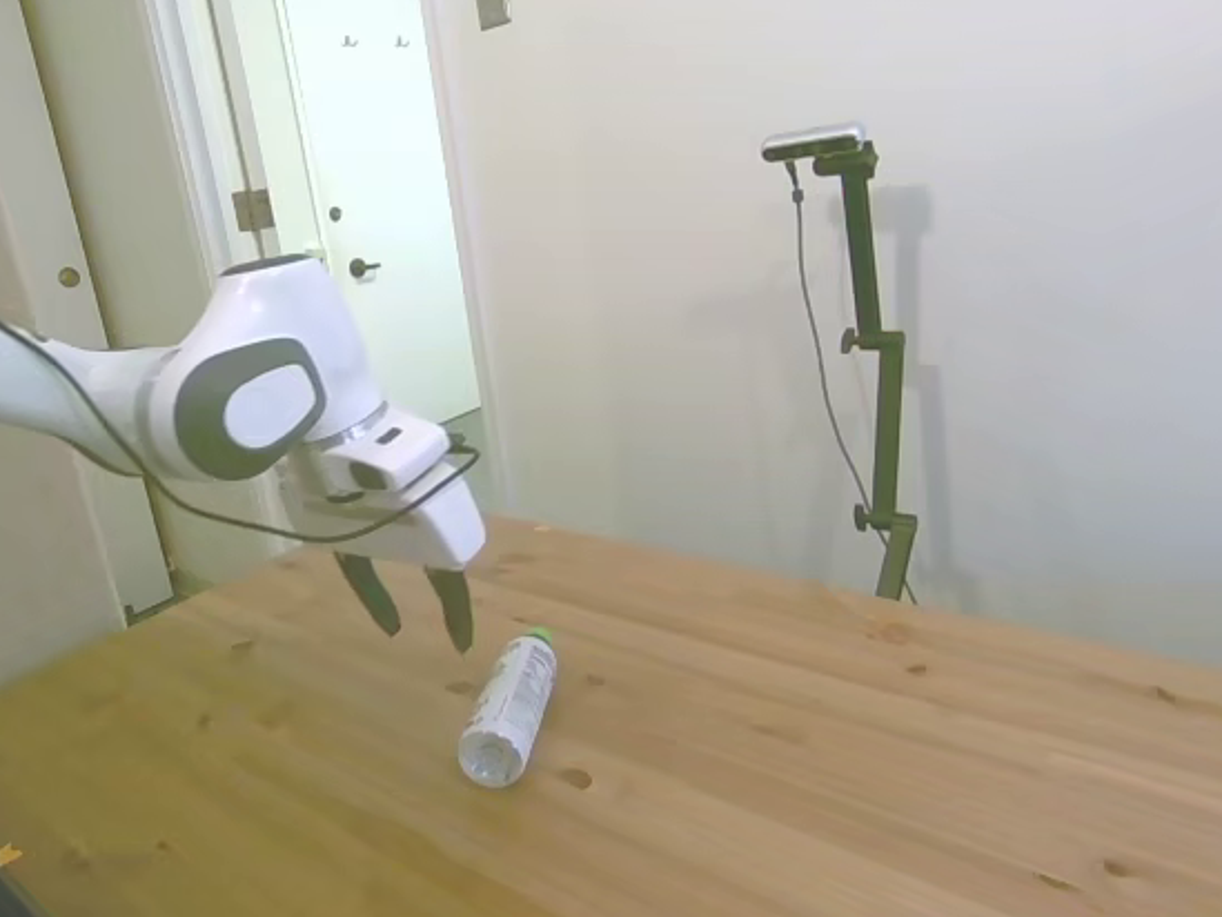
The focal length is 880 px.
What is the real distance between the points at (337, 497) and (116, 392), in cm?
17.6
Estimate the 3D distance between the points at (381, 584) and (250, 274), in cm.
31.0
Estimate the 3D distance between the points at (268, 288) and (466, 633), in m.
0.328
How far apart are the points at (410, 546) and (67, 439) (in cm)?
25.7
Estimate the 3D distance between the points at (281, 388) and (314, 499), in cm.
17.9
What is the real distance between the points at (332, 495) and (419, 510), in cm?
8.6
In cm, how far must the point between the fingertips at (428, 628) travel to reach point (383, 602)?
4.8
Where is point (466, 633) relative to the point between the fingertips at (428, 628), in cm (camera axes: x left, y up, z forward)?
-3.6, 0.5, -3.3
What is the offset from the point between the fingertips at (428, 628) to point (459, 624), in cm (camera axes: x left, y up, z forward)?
-3.1, 1.5, -4.3
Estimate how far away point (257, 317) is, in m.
0.598
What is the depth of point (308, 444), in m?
0.651
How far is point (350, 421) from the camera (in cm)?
65.1
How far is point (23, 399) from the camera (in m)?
0.574
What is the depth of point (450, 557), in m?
0.662
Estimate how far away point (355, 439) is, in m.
0.654
